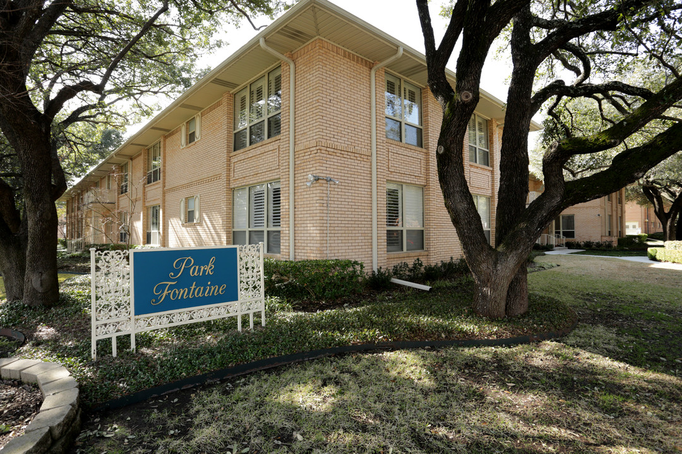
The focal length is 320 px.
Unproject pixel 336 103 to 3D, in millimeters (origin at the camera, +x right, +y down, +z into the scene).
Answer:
(-100, -2996, 7855)

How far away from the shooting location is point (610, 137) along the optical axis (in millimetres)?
4922

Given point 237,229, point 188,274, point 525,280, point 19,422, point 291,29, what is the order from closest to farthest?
point 19,422 < point 188,274 < point 525,280 < point 291,29 < point 237,229

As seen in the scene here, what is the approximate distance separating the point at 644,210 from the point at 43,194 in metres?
60.1

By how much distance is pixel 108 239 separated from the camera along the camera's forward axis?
74.1 ft

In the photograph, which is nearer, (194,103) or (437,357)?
(437,357)

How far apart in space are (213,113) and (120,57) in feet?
15.3

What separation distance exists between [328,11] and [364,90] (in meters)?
2.34

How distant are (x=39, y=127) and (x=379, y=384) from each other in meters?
7.94

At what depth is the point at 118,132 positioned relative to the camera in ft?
109

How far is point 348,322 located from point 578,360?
313 centimetres

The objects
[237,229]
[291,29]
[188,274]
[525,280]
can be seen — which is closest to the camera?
[188,274]

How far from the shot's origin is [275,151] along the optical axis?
8.69m

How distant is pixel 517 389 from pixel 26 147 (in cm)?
903

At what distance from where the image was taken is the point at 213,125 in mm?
11406

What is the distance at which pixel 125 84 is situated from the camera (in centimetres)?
928

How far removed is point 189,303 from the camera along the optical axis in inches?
176

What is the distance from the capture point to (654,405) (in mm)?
3139

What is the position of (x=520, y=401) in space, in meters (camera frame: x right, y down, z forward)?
(1.78, 1.74, 3.22)

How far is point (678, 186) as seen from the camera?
64.2 feet

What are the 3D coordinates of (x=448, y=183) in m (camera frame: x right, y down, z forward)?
(1.88, -0.76, 5.68)

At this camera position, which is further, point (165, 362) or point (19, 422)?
point (165, 362)

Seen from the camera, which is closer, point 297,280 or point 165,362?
point 165,362
